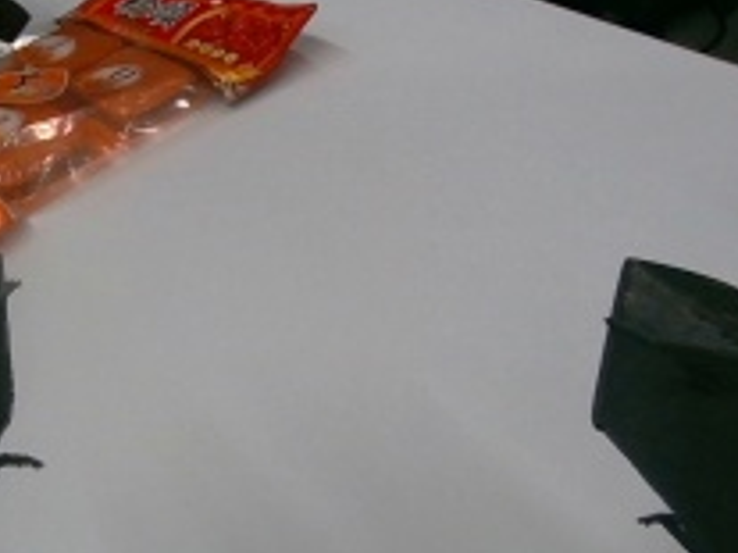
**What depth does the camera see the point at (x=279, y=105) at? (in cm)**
44.6 centimetres.

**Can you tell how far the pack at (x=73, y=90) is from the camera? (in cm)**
44.0 centimetres.

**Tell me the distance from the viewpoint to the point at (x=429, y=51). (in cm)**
48.7 centimetres.

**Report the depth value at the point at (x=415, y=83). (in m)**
0.460 metres.

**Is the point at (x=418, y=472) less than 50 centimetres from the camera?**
Yes.

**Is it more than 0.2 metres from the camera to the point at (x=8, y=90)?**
Yes.

